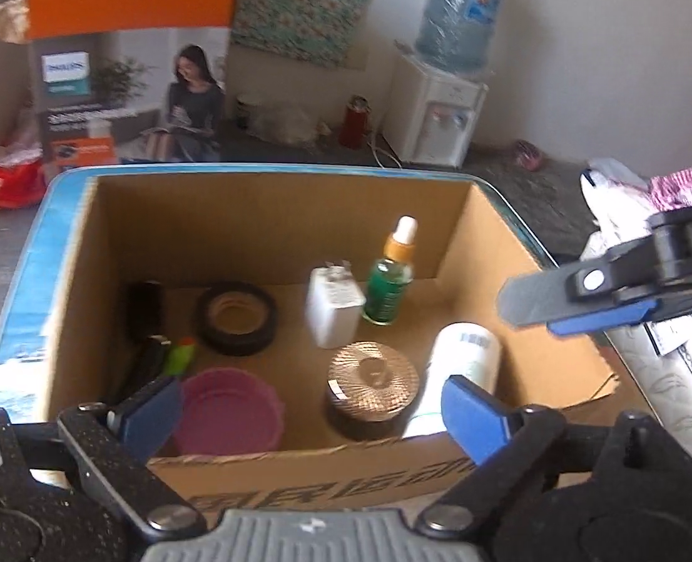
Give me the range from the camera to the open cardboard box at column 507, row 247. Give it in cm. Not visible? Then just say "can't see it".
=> around 35.7 cm
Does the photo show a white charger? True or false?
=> true
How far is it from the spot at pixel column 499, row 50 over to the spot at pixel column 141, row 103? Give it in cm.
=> around 147.9 cm
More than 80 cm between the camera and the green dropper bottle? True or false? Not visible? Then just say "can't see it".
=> false
